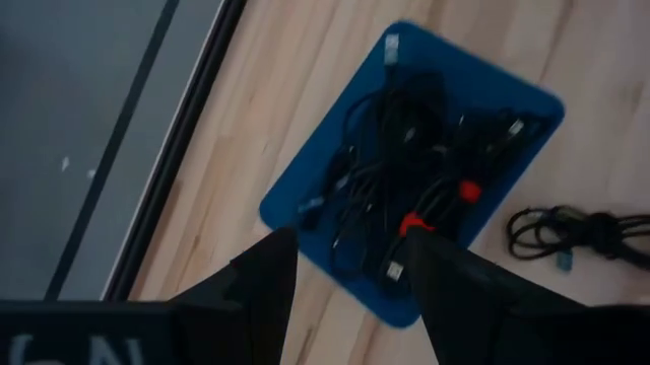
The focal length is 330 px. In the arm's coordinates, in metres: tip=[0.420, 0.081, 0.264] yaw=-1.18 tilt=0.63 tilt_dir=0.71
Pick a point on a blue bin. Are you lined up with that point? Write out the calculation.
Blue bin: pixel (481, 87)
Where the gripper would land if lowered straight down: (389, 259)
Error right in the picture ≈ 0.103 m
Error up in the picture ≈ 0.174 m
Picture right, in the arm's axes = (cos(yaw), sin(yaw)) = (cos(-1.18), sin(-1.18)) = (0.381, -0.925)
Picture up, in the arm's axes = (-sin(yaw), cos(yaw)) = (0.925, 0.381)
Move = error right × picture right + error up × picture up = 0.103 × (0.381, -0.925) + 0.174 × (0.925, 0.381) = (0.200, -0.029) m
Target = tip + move = (0.420, 0.081) + (0.200, -0.029) = (0.620, 0.052) m
Length of the move = √(0.200² + (-0.029)²) = 0.202 m
Lined up (within 0.02 m)? 0.202 ≥ 0.02, so no
